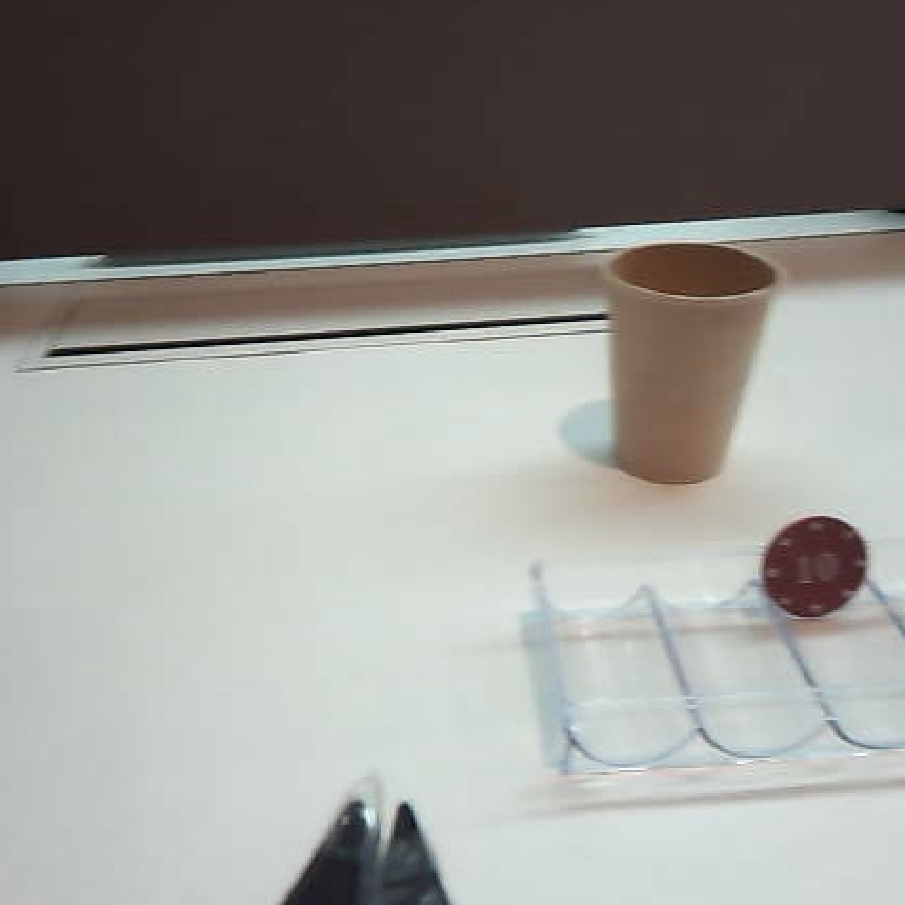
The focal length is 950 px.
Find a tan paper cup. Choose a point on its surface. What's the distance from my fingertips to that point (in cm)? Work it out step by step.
Where the fingertips would meet: at (374, 842), depth ≈ 9.5 cm
Tan paper cup: at (687, 299), depth ≈ 38.2 cm
Forward = object depth − fingertip depth = 38.2 − 9.5 = 28.7 cm
Right of the fingertips ≈ 9.7 cm
Down from the fingertips ≈ -10.2 cm
Total distance = √(forward² + right² + down²) = √(28.7² + 9.7² + (-10.2)²) = 32.0 cm
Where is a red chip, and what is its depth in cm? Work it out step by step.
Location: (813, 571)
Edges: (762, 566), (866, 566)
Span in the image = 866 − 762 = 104 px
Physical span ≈ 3.8 cm
Depth = focal length × physical span ÷ span in the image = 950 × 3.8 ÷ 104 = 34.7 cm
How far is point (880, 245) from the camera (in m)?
0.72
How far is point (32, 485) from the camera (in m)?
0.45
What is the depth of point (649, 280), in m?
0.44
